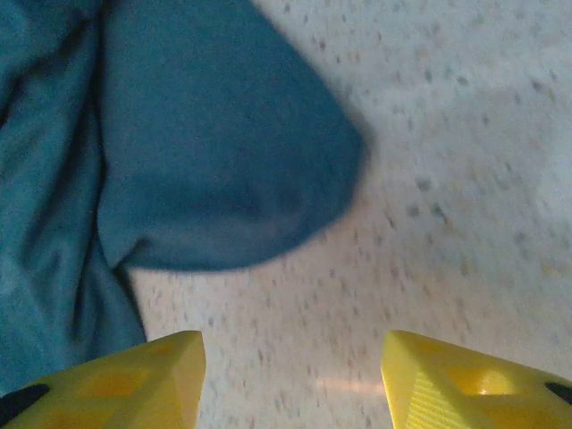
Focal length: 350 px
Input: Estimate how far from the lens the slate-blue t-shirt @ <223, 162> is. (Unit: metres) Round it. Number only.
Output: 0.13
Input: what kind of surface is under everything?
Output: It's a pale, speckled surface with darker flecks.
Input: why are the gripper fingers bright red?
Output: They aren't red, the gripper fingers are yellow.
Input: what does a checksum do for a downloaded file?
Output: It lets you check that the file wasn't corrupted or changed along the way.
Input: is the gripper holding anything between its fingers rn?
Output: No, nothing between them
